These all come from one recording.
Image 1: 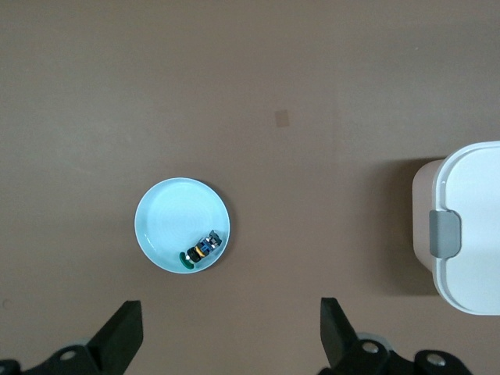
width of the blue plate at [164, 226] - 0.185 metres.
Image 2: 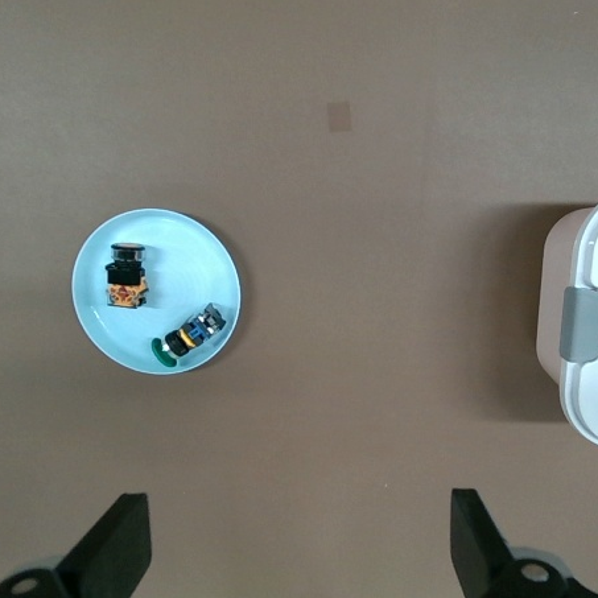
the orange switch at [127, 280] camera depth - 0.547 metres.
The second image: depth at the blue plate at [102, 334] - 0.580 metres.
